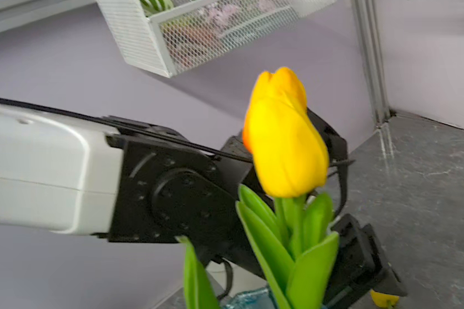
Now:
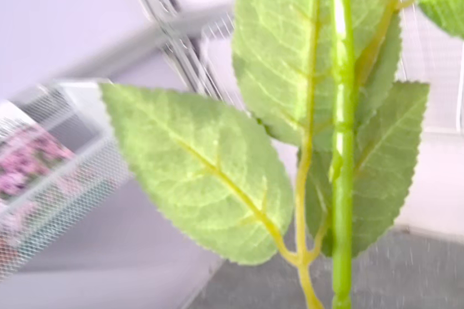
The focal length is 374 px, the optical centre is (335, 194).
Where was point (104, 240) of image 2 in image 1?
hidden
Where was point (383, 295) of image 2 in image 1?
out of view
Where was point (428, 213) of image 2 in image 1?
out of view
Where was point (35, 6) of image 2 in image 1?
out of view
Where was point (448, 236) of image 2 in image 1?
out of view
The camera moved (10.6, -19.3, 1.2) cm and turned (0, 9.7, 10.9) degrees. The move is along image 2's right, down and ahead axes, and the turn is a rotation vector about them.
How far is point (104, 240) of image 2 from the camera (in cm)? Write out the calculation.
Same point in image 1: hidden, so can't triangulate
Estimated depth ≈ 61.1 cm
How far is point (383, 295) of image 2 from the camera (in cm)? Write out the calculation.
Same point in image 1: out of view, so can't triangulate
Estimated depth ≈ 59.0 cm
